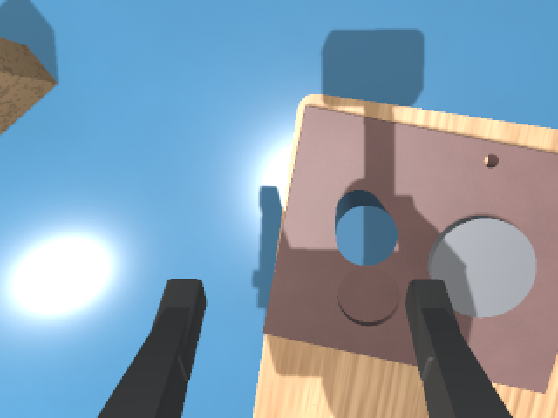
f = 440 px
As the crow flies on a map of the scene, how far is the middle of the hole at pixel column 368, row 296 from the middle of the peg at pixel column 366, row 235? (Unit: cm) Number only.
4.5

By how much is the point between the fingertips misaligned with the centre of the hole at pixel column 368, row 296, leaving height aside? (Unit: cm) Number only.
4.7

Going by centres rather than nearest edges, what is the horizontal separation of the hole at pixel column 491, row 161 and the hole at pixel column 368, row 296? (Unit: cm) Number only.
9.3

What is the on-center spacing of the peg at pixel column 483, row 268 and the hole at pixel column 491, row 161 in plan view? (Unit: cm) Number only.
5.3

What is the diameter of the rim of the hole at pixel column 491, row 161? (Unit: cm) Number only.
0.7

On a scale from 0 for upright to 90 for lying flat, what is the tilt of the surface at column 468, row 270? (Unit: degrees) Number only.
90

